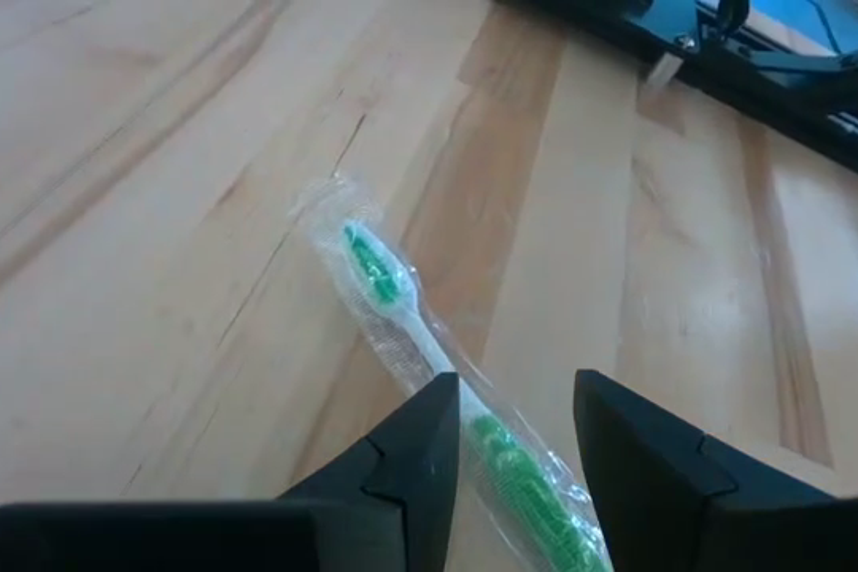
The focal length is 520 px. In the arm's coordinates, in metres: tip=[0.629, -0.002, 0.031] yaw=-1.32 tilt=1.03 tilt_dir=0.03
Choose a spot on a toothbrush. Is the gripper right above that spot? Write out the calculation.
Toothbrush: at (526, 493)
Where the gripper would land: (475, 430)
Gap right in the image ~ 0.014 m
Gap up in the image ~ -0.015 m
Image right, in the arm's axes = (cos(yaw), sin(yaw)) = (cos(-1.32), sin(-1.32)) = (0.248, -0.969)
Image up, in the arm's axes = (-sin(yaw), cos(yaw)) = (0.969, 0.248)
Move = gap right * image right + gap up * image up = 0.014 * (0.248, -0.969) + (-0.015) * (0.969, 0.248) = (-0.011, -0.017) m
Target = tip + move = (0.629, -0.002) + (-0.011, -0.017) = (0.618, -0.019) m
Length of the move = sqrt((-0.011)**2 + (-0.017)**2) = 0.02025 m
Lined up (within 0.02 m)? 0.02025 >= 0.02, so no
